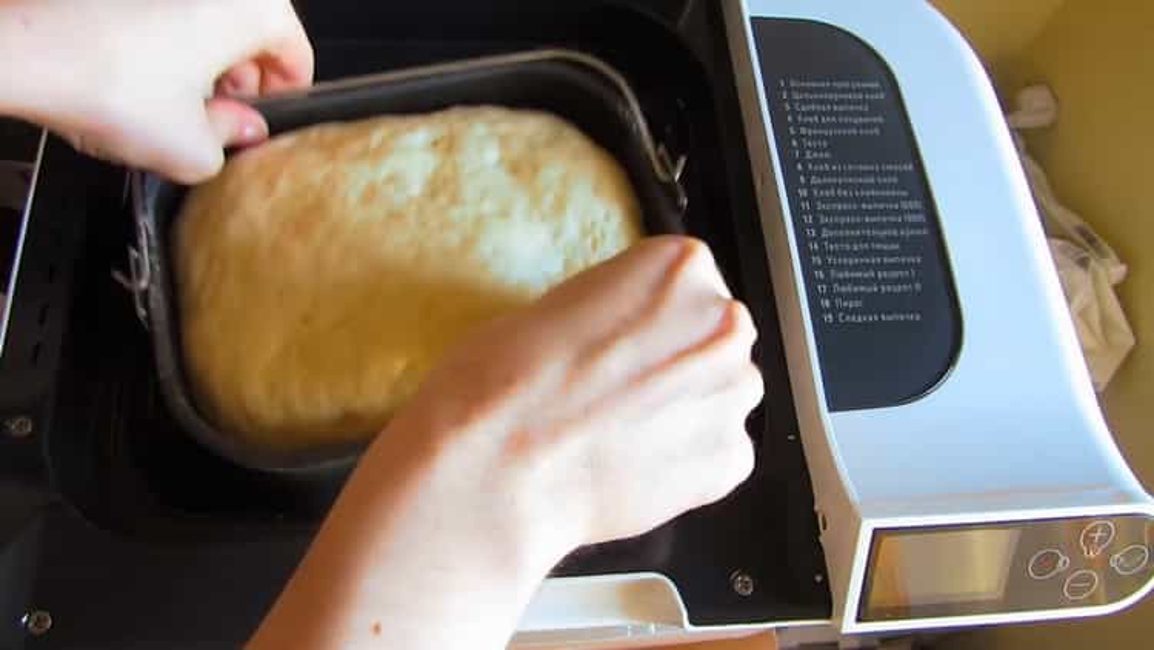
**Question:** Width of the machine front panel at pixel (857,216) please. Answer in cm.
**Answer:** 5.4 centimetres.

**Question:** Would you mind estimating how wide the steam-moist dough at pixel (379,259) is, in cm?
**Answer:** 10.8 centimetres.

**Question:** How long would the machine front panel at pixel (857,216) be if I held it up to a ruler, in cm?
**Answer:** 14.8 centimetres.

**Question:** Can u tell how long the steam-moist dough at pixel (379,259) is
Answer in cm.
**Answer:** 17.1 centimetres.

